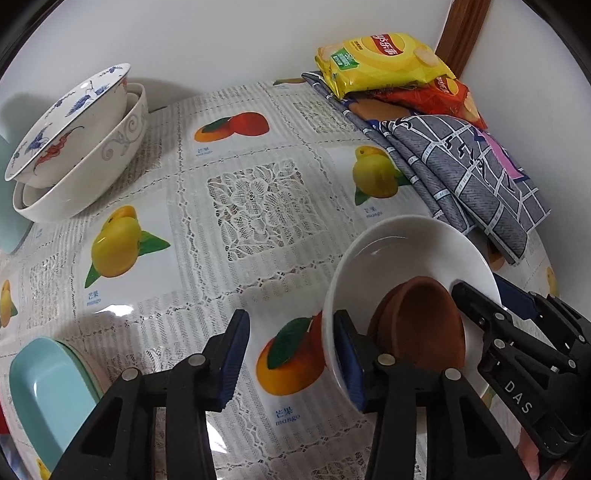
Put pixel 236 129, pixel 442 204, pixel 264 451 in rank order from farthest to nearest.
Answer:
1. pixel 236 129
2. pixel 442 204
3. pixel 264 451

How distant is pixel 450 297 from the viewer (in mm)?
118

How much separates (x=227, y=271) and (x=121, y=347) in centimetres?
10.4

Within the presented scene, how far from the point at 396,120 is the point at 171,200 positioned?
23.3 cm

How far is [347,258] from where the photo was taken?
0.106 meters

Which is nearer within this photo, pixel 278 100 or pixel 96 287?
pixel 96 287

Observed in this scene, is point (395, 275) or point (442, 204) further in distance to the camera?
point (442, 204)

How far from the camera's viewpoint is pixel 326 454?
0.342ft

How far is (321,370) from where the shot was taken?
0.133m

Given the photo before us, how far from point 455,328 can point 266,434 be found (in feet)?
0.451

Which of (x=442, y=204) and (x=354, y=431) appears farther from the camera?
(x=442, y=204)

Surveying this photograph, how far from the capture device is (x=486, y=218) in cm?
14.9

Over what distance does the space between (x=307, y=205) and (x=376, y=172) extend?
0.084 m

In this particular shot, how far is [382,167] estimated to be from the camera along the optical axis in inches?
8.48

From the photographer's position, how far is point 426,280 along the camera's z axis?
0.374 feet

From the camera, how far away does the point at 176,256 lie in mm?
157

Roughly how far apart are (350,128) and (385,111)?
0.070 metres

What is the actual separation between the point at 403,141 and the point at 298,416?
0.245m

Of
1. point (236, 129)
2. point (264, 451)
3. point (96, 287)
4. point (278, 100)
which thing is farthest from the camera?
point (278, 100)

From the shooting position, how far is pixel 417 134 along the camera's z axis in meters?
0.185

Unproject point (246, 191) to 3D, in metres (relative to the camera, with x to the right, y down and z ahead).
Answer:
(-0.041, -0.040, 0.187)

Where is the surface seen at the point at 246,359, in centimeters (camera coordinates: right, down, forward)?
(-3.1, 7.6, 13.2)

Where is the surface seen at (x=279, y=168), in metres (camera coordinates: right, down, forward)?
(-0.014, -0.065, 0.202)
